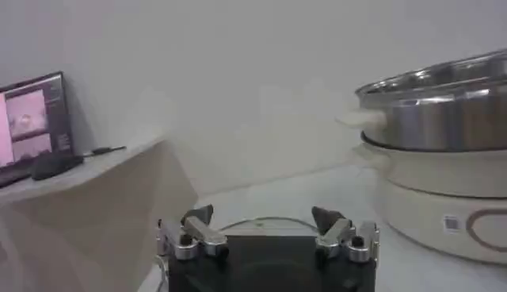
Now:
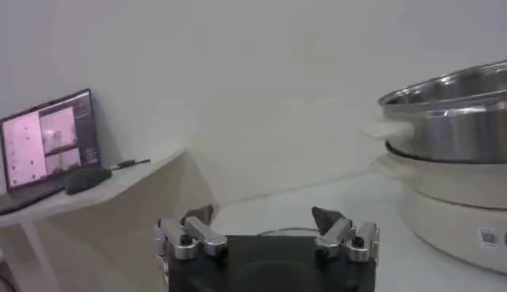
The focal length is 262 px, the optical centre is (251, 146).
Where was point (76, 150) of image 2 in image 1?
[46, 136]
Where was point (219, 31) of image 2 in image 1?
[200, 16]
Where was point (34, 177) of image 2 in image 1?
[1, 163]
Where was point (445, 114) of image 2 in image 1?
[417, 103]
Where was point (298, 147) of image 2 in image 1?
[278, 138]
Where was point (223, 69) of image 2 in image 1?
[204, 56]
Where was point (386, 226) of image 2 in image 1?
[360, 215]
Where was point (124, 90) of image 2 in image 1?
[100, 74]
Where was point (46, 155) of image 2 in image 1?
[13, 140]
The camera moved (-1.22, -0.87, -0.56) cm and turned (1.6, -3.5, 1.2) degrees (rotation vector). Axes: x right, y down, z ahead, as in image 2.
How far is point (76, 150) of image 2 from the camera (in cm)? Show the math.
In image 1: (46, 136)
Lens distortion: small
Without the rotation = (46, 136) rotated by (-1.6, 3.5, -1.2) degrees = (71, 148)
Shift in x = 71 − 76 = -5 px, too small to triangulate
Depth ≈ 78.3 cm
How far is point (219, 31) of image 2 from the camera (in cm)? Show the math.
In image 1: (200, 16)
Lens distortion: small
Without the rotation = (200, 16) rotated by (-1.6, 3.5, -1.2) degrees = (214, 27)
Shift in x = 214 − 219 = -5 px, too small to triangulate
Depth ≈ 69.9 cm
